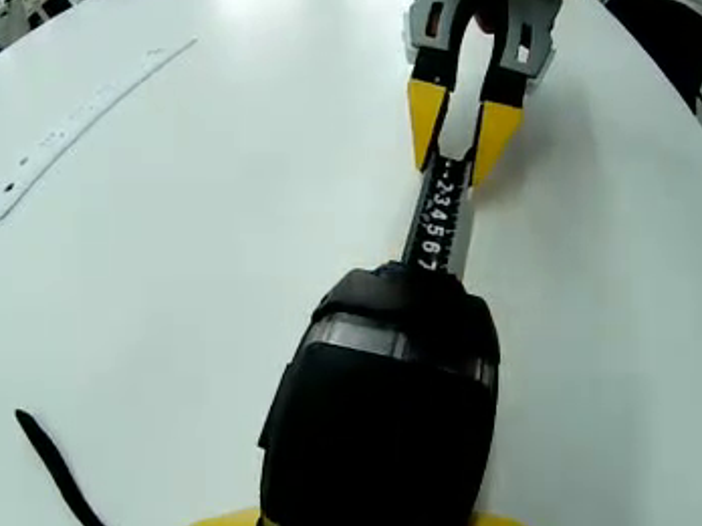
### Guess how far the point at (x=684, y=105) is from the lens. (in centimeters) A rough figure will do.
Roughly 37 cm from the viewpoint.

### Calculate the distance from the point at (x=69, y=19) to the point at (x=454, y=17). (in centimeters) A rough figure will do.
roughly 86 cm

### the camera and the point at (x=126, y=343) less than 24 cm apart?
Yes

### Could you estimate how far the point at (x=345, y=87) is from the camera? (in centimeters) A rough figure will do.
Somewhere near 32 cm.

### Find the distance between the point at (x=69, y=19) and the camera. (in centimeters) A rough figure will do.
I'd estimate 64 cm.

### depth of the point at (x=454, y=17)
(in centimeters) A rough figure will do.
Estimated at 22 cm.

